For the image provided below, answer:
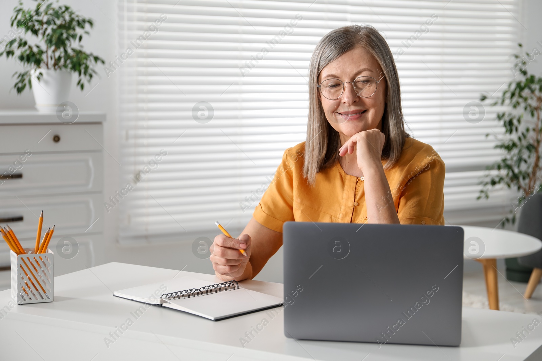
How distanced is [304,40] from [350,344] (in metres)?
3.04

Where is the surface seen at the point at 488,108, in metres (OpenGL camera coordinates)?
(1.86, 0.62, -4.49)

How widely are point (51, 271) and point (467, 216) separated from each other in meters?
3.91

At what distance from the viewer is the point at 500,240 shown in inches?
126

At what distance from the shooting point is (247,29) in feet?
11.7

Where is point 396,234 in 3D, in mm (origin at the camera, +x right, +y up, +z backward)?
(231, -99, -960)

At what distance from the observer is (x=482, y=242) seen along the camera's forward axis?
10.2ft

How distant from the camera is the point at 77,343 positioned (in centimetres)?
113

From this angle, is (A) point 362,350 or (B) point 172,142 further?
(B) point 172,142

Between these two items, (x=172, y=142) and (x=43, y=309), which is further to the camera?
(x=172, y=142)

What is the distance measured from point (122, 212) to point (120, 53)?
3.33 ft

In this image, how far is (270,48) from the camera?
12.0ft

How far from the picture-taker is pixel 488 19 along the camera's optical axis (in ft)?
14.4

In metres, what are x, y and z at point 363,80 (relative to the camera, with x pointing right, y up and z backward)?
(0.28, 0.31, -1.60)

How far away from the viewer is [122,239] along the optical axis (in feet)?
11.2

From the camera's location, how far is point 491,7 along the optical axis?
443 cm

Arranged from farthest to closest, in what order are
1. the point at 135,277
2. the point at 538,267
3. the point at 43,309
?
the point at 538,267, the point at 135,277, the point at 43,309

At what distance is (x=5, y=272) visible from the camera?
2.48 metres

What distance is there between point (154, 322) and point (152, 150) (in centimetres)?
240

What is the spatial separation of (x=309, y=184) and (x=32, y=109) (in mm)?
2072

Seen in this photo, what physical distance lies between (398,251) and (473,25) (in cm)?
394

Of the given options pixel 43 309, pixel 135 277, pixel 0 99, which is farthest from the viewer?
pixel 0 99
